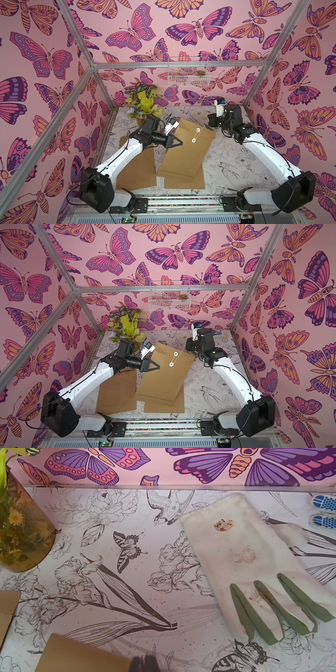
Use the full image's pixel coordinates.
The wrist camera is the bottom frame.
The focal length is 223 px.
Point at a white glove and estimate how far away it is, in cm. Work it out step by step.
Pixel: (253, 562)
Opposite edges: (229, 495), (290, 626)
Apparent size = √((290 − 229)² + (626 − 495)²) = 145 px
Actual size ≈ 23.8 cm
Distance from the camera = focal length × actual size ÷ apparent size = 223 × 23.8 ÷ 145 = 36.6 cm
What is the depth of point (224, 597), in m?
0.357
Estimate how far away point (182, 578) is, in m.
0.399
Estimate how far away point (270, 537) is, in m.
0.368
